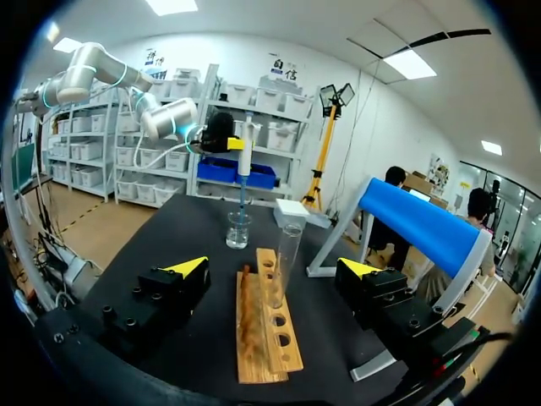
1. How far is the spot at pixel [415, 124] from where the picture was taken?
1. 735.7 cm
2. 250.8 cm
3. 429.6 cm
2
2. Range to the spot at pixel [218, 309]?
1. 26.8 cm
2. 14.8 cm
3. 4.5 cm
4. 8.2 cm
1
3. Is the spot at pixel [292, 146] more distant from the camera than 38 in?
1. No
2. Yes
2
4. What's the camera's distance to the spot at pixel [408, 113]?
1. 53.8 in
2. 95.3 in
2
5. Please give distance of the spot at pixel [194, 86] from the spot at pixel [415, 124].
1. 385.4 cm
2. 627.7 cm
1
